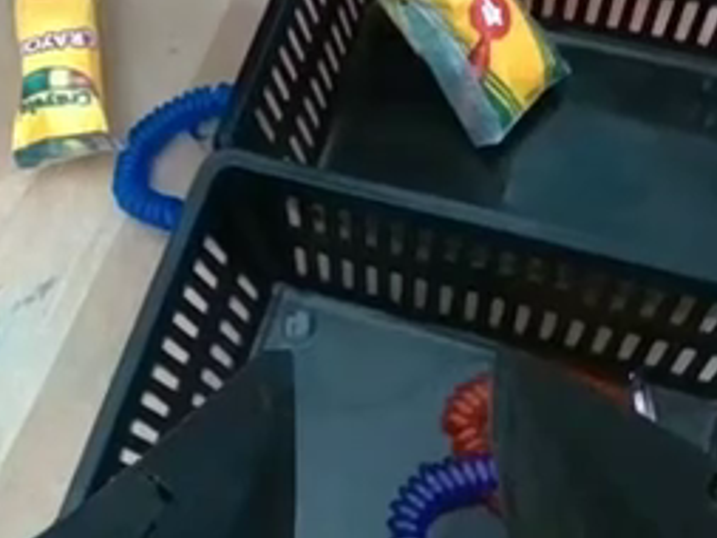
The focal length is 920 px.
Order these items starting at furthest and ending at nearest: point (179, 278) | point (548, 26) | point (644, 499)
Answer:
point (548, 26) → point (179, 278) → point (644, 499)

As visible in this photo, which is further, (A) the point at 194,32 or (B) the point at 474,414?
(A) the point at 194,32

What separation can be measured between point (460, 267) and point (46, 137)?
13.3 cm

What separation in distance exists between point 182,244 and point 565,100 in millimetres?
137

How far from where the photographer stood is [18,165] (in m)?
0.28

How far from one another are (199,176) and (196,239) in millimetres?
15

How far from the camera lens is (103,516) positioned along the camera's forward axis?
0.07 m

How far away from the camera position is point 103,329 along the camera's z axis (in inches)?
10.67

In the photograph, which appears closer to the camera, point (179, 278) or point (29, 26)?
point (179, 278)

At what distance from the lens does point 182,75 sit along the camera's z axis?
30.5 centimetres

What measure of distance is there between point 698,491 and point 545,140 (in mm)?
221

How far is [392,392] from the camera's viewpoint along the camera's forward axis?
0.836ft

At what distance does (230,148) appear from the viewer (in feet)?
0.76

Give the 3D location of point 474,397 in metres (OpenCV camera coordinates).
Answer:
(0.030, 0.033, 0.245)

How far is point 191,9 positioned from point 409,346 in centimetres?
14.5

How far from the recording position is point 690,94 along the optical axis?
11.30 inches

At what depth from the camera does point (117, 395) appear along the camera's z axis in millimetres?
204

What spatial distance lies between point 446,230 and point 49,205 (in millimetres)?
138

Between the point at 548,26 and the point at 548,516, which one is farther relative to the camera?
the point at 548,26

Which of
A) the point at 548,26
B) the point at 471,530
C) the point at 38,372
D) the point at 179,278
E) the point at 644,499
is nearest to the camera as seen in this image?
the point at 644,499

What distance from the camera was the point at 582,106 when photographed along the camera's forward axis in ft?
0.94

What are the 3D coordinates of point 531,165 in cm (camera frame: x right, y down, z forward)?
(5.2, -3.2, 28.2)

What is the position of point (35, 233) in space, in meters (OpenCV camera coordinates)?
(-0.102, -0.011, 0.285)
